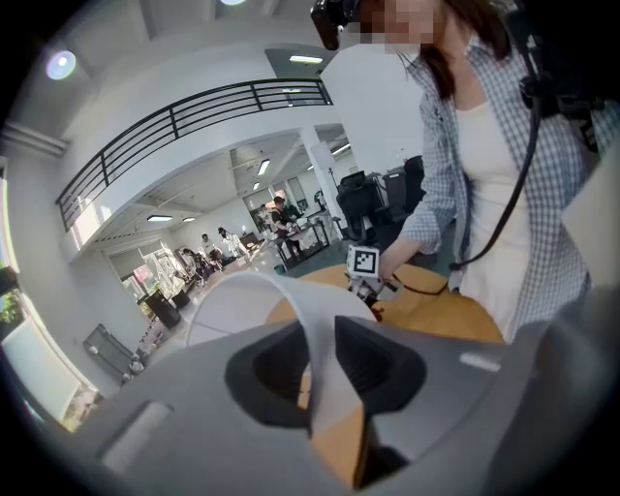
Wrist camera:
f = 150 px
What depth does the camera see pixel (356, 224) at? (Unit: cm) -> 169.8 cm
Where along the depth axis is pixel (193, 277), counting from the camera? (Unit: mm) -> 4365 mm
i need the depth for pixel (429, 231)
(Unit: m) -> 0.308 m
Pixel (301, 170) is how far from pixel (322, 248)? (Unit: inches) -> 133.7 in
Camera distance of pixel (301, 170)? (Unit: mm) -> 4704 mm
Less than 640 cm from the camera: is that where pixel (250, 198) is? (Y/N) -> Y
